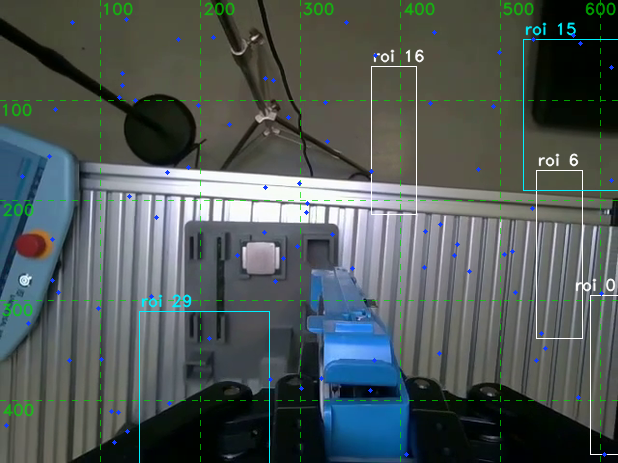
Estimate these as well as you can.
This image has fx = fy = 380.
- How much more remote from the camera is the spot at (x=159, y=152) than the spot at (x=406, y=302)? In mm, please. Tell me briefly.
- Around 732 mm, I think.
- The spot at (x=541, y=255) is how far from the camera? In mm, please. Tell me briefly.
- Maybe 538 mm.
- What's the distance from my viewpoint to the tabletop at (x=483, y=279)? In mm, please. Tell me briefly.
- Around 536 mm.
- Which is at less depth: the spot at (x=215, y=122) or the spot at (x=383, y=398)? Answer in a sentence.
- The closer one is the spot at (x=383, y=398).
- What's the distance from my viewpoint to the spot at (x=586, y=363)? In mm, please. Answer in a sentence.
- The camera is 542 mm from the spot at (x=586, y=363).
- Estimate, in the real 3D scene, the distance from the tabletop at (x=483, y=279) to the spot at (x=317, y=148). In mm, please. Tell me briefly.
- Roughly 883 mm.
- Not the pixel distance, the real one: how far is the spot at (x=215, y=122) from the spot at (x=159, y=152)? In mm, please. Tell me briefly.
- Around 214 mm, point to point.
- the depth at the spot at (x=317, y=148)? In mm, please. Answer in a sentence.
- The depth is 1312 mm.
